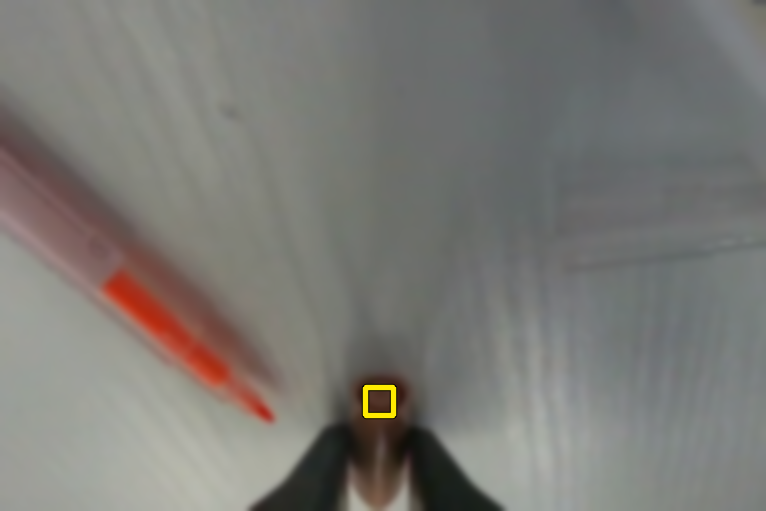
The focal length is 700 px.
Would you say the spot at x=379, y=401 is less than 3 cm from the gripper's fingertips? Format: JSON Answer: {"answer": true}
